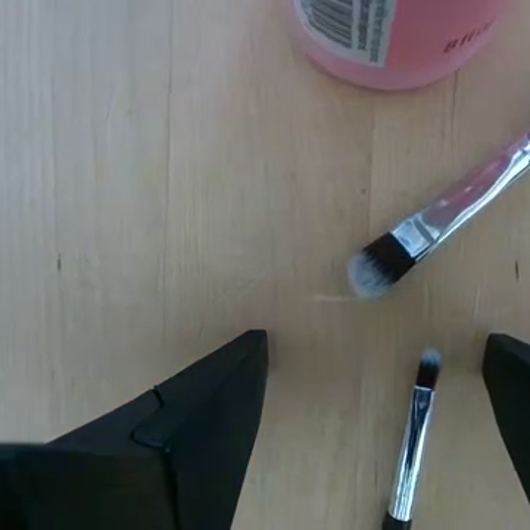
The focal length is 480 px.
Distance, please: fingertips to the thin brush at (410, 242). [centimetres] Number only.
2.8

